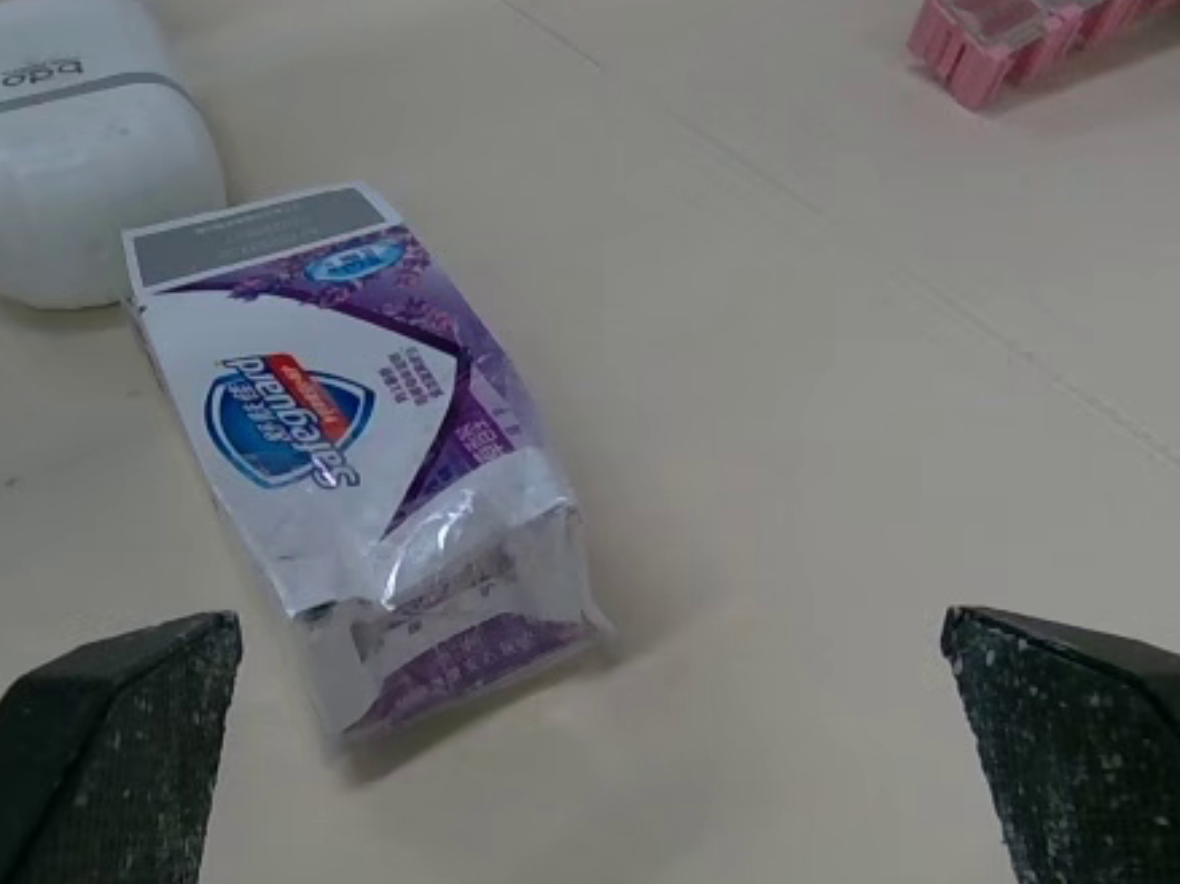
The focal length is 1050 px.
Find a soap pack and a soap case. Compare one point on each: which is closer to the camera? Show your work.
Soap pack: at (372, 455), depth ≈ 18.0 cm
Soap case: at (63, 146), depth ≈ 23.6 cm
Comparison: 18.0 < 23.6
Closer to the camera: soap pack
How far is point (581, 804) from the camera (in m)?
0.179
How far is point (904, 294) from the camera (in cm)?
25.8
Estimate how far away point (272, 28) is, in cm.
35.0
